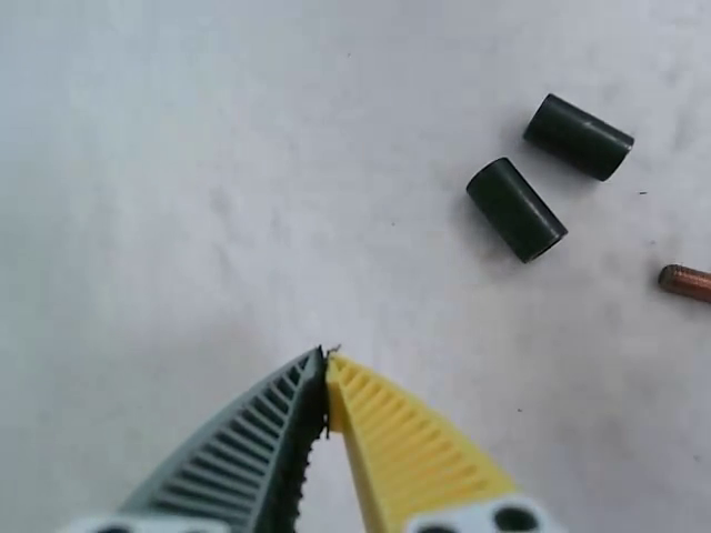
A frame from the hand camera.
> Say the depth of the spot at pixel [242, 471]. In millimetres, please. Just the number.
88
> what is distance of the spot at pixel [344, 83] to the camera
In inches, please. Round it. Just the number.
8
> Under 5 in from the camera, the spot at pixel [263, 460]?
Yes
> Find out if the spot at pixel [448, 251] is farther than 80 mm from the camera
Yes
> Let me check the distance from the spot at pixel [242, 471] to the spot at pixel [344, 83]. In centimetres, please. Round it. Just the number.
16
